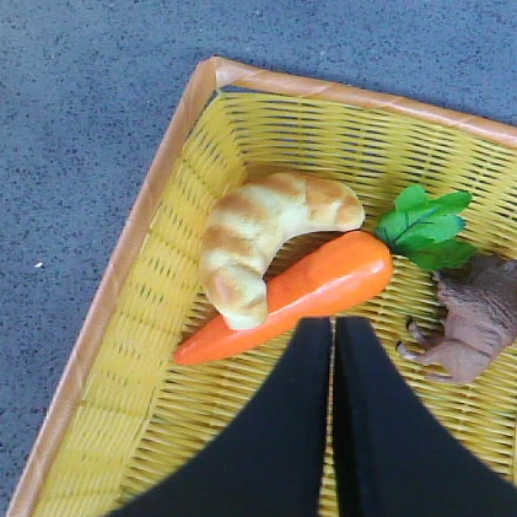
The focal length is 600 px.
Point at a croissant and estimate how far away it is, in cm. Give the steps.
Pixel: (285, 204)
Edges: (206, 294), (323, 180)
Apparent size = √((323 − 206)² + (294 − 180)²) = 163 px
Actual size ≈ 9.7 cm
Depth = focal length × actual size / apparent size = 600 × 9.7 / 163 = 35.7 cm
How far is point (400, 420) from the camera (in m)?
0.077
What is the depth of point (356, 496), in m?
0.062
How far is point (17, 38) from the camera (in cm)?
43.0
